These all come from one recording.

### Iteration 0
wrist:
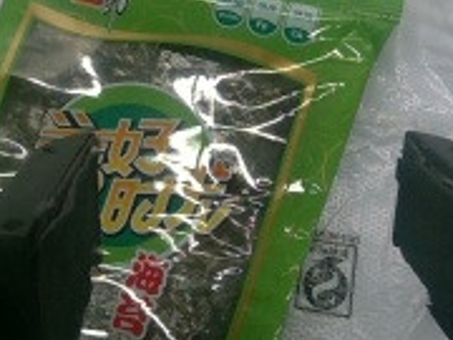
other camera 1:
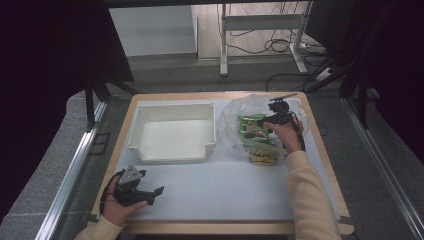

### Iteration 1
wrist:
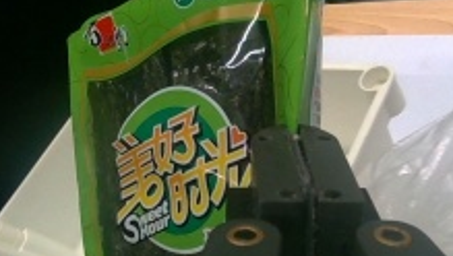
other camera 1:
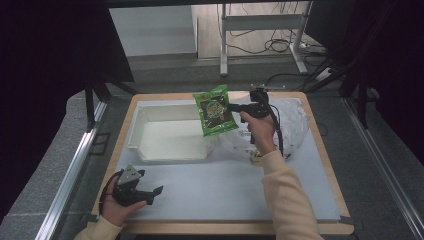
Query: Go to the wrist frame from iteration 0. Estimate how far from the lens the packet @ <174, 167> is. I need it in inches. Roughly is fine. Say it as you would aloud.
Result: six inches
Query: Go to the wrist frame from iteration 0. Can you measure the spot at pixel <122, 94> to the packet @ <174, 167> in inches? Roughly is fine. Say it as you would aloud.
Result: one inch
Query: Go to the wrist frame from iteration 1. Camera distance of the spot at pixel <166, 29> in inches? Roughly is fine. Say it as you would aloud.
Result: six inches
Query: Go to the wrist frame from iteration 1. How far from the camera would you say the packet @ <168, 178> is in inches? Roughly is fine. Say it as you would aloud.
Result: six inches
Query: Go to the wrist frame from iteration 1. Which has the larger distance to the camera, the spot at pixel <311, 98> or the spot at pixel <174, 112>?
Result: the spot at pixel <174, 112>
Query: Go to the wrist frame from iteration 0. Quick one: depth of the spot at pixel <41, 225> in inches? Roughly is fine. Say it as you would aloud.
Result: three inches
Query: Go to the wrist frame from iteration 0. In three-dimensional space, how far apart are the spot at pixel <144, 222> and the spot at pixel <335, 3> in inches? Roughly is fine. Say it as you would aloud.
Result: three inches
